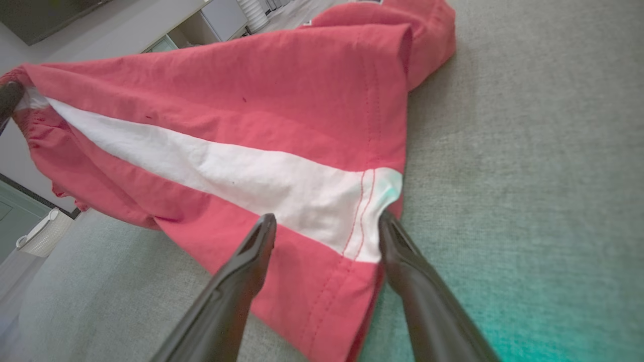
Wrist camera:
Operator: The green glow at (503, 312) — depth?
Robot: The green glow at (503, 312) sits about 77 millimetres away.
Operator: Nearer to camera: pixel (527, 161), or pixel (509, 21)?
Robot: Pixel (527, 161), by the look of it.
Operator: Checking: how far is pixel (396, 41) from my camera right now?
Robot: Estimated at 105 millimetres.
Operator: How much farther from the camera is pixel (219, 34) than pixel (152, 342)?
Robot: Something like 2191 millimetres.
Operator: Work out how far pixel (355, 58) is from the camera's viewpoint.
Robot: It's 112 millimetres away.
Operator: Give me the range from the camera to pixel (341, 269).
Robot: About 103 millimetres.
